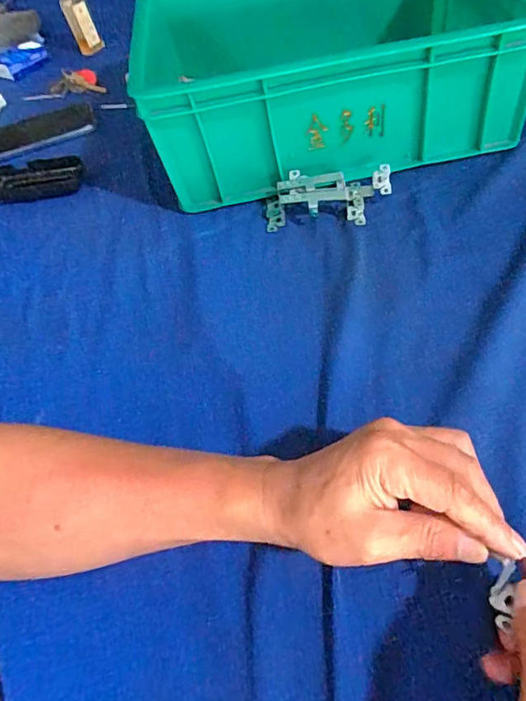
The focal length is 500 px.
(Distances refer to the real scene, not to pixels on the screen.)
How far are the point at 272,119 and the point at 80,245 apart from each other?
0.817 feet

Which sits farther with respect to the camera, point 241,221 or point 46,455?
point 241,221

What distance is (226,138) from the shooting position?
0.479 meters

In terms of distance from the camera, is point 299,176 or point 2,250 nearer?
point 299,176

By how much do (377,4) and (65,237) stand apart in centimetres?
51.5

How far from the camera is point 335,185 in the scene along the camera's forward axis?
0.506m

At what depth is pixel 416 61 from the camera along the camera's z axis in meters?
0.422

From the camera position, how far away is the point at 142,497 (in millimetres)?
327

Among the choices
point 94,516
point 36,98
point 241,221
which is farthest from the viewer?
point 36,98

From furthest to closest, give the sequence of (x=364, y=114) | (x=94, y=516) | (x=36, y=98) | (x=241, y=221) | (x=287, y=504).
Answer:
(x=36, y=98), (x=241, y=221), (x=364, y=114), (x=94, y=516), (x=287, y=504)

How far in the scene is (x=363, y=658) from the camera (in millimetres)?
313

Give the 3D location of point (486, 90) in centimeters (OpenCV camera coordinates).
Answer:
(22.9, -26.7, 45.8)

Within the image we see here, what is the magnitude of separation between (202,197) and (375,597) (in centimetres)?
40.5

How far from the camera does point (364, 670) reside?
0.310m

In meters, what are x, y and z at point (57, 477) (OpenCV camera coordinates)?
(-0.123, 0.074, 0.337)

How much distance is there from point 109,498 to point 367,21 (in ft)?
2.236

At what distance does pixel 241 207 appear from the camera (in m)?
0.538

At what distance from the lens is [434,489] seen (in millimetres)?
261

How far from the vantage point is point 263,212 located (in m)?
0.525

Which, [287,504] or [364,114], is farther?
[364,114]

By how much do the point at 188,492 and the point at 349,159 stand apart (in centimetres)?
37.3

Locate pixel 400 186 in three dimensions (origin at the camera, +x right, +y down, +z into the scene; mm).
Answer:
(151, -181, 512)

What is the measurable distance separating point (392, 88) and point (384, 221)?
5.10 inches
